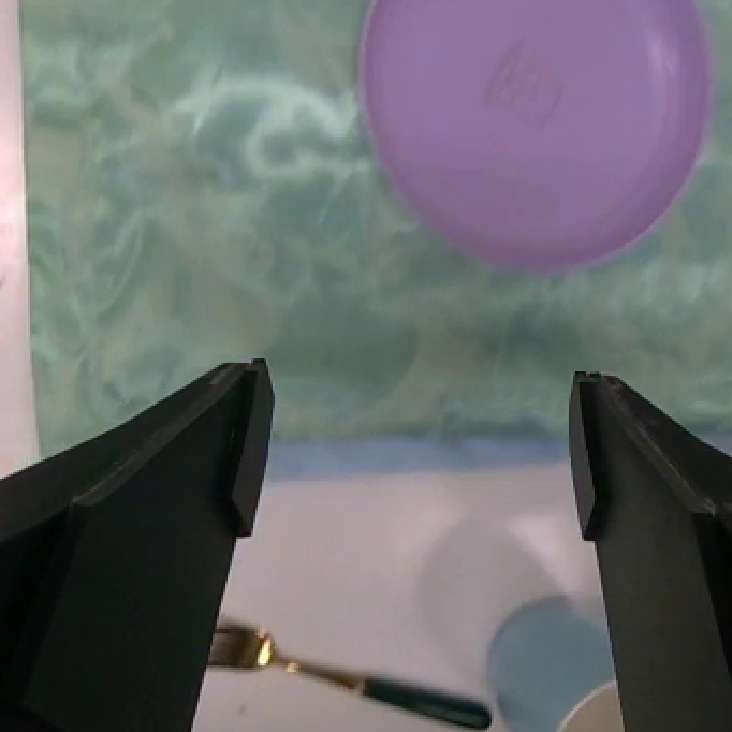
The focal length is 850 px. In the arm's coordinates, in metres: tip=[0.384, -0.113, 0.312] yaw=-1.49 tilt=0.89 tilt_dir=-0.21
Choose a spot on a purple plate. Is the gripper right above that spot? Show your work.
Purple plate: pixel (537, 69)
Where the gripper would land: (244, 303)
Offset right in the picture ≈ 0.153 m
Offset up in the picture ≈ 0.126 m
Picture right, in the arm's axes = (cos(yaw), sin(yaw)) = (cos(-1.49), sin(-1.49)) = (0.081, -0.997)
Picture up, in the arm's axes = (-sin(yaw), cos(yaw)) = (0.997, 0.081)
Move = offset right × picture right + offset up × picture up = 0.153 × (0.081, -0.997) + 0.126 × (0.997, 0.081) = (0.138, -0.142) m
Target = tip + move = (0.384, -0.113) + (0.138, -0.142) = (0.522, -0.255) m
Length of the move = √(0.138² + (-0.142)²) = 0.198 m
Lined up (within 0.02 m)? 0.198 ≥ 0.02, so no
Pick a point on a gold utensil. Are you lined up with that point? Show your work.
Gold utensil: pixel (245, 649)
Where the gripper would land: (244, 303)
Offset right in the picture ≈ 0.001 m
Offset up in the picture ≈ -0.184 m
Picture right, in the arm's axes = (cos(yaw), sin(yaw)) = (cos(-1.49), sin(-1.49)) = (0.081, -0.997)
Picture up, in the arm's axes = (-sin(yaw), cos(yaw)) = (0.997, 0.081)
Move = offset right × picture right + offset up × picture up = 0.001 × (0.081, -0.997) + (-0.184) × (0.997, 0.081) = (-0.183, -0.016) m
Target = tip + move = (0.384, -0.113) + (-0.183, -0.016) = (0.201, -0.129) m
Length of the move = √((-0.183)² + (-0.016)²) = 0.184 m
Lined up (within 0.02 m)? 0.184 ≥ 0.02, so no
